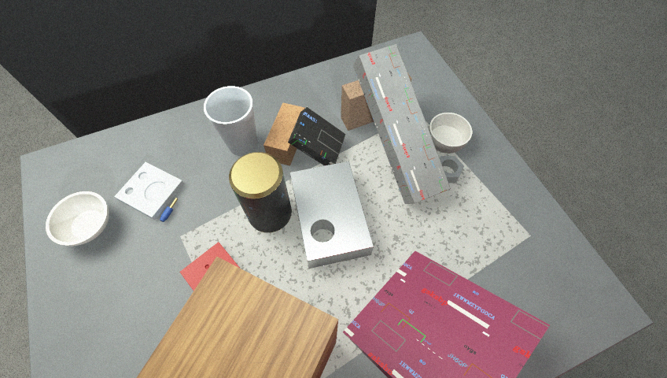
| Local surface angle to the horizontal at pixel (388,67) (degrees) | 26 |
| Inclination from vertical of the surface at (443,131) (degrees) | 90 |
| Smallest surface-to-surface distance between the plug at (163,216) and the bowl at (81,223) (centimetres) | 7 |
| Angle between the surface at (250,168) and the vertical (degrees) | 90 |
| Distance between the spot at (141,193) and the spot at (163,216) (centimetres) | 6 |
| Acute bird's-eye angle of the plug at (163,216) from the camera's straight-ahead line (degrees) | 22 |
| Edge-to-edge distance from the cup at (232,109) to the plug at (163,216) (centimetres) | 11 |
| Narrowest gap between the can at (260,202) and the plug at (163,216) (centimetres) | 11 |
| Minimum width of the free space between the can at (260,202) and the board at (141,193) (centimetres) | 12 |
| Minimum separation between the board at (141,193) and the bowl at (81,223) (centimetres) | 2 |
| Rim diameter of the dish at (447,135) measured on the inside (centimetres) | 6 |
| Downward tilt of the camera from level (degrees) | 62 |
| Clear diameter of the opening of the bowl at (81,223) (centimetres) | 7 |
